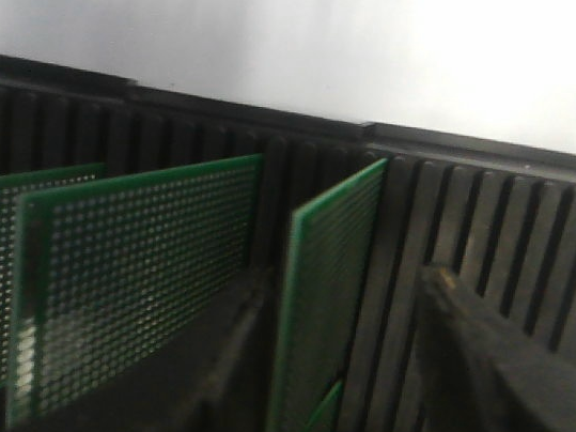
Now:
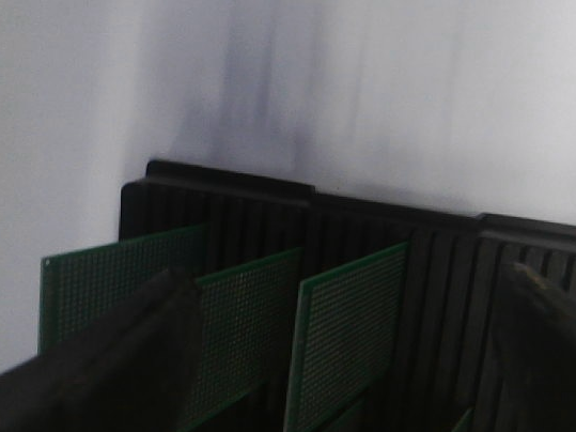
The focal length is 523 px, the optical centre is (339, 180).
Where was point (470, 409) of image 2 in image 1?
[343, 376]
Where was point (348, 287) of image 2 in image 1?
[148, 210]
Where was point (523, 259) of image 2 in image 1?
[417, 175]
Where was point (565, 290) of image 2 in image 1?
[470, 216]
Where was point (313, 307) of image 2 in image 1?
[64, 240]
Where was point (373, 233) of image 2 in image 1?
[211, 140]
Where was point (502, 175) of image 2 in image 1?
[396, 71]
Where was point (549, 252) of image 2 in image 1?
[452, 166]
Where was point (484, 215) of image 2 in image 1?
[372, 124]
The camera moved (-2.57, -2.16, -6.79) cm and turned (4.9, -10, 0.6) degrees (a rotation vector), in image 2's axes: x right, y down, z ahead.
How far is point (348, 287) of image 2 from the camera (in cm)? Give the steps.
In image 1: (148, 210)
Lens distortion: small
With the camera's turn undone = (148, 210) rotated by (-4.9, 10, -0.6) degrees = (246, 254)
Disparity in x = 246 - 348 = -102 px
Pixels from centre = 246 - 339 = -93 px
Depth = (focal length · move right - pixels from centre · move ahead) / disparity = (523 · (-2.57) - (-93) · (-6.79)) / (-102) = (-1344.11 - 631.47) / (-102) = -1975.58 / (-102) = 19.4 cm
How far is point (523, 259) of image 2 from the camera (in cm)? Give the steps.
In image 1: (417, 175)
Lens distortion: small
With the camera's turn undone = (417, 175) rotated by (-4.9, 10, -0.6) degrees = (514, 219)
Disparity in y = 219 - 259 = -40 px
Pixels from centre = 219 - 180 = 39 px
Depth = (focal length · move down - pixels from centre · move ahead) / disparity = (523 · (-2.16) - 39 · (-6.79)) / (-40) = (-1129.68 - (-264.81)) / (-40) = -864.87 / (-40) = 21.6 cm
